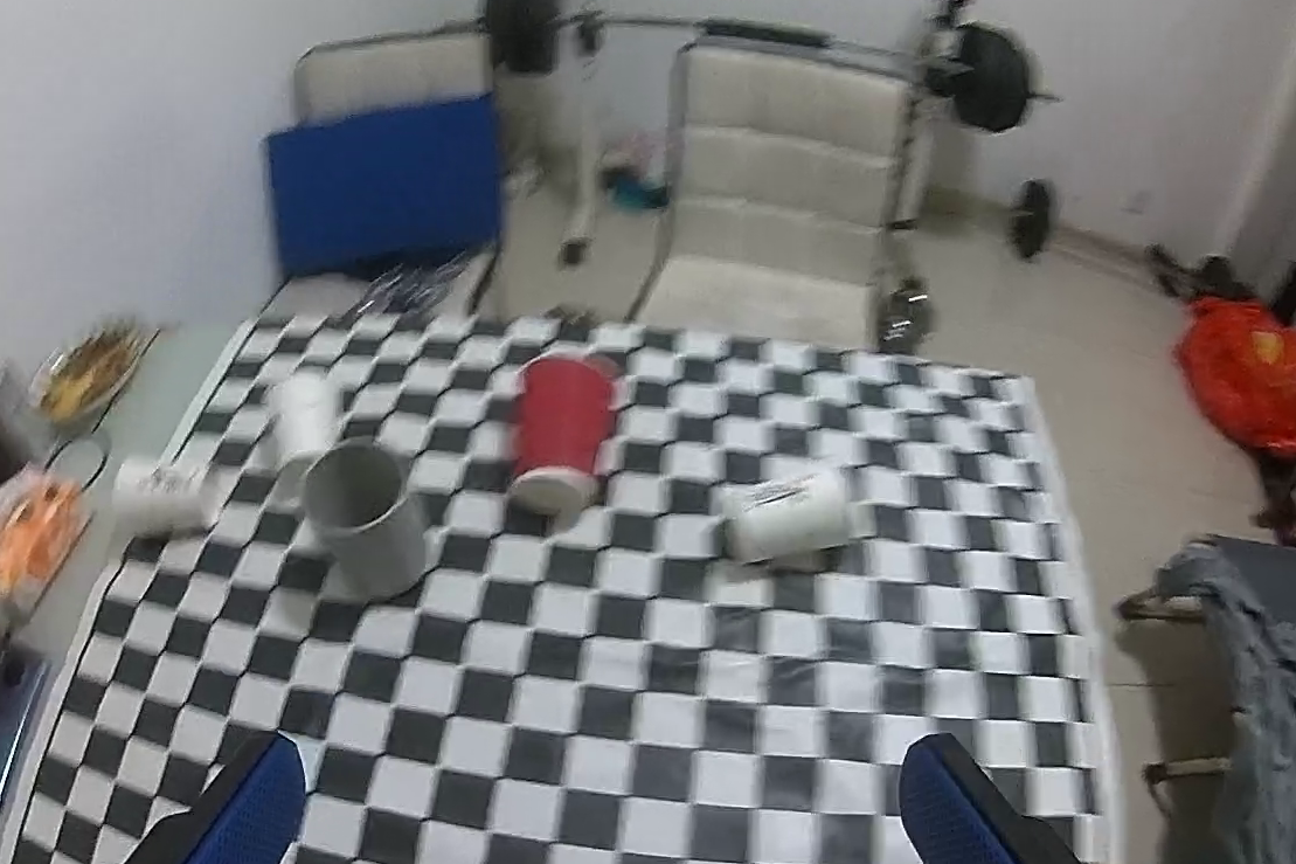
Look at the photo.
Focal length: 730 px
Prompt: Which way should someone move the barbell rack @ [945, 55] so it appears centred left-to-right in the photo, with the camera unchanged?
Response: Left.

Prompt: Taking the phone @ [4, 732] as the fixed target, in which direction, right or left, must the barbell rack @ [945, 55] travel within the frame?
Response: Left.

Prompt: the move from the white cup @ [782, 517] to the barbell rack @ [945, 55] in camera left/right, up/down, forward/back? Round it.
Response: 83 centimeters right, 132 centimeters up and 100 centimeters forward.

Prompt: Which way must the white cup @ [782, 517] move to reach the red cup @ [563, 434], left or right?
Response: Left.

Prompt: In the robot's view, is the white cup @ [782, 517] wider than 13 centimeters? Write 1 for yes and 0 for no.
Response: 0

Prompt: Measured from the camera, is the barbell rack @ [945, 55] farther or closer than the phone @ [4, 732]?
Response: Farther.

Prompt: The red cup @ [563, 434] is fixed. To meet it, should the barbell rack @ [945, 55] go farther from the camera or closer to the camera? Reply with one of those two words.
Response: Closer.

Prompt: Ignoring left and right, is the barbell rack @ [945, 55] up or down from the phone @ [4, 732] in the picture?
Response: Up.

